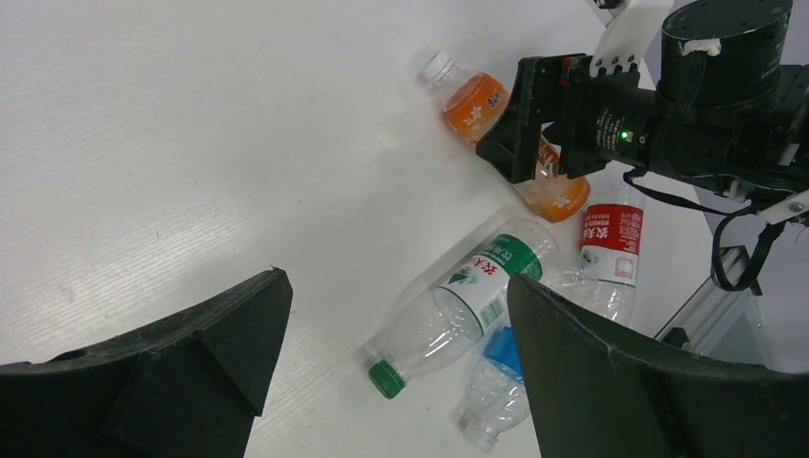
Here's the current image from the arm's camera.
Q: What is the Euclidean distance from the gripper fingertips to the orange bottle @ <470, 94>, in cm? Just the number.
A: 31.1
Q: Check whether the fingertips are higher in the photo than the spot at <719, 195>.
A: no
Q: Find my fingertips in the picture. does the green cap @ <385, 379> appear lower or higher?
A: lower
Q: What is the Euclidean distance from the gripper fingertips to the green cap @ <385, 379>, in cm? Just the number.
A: 23.9
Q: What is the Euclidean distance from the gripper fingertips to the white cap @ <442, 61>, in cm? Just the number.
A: 35.5
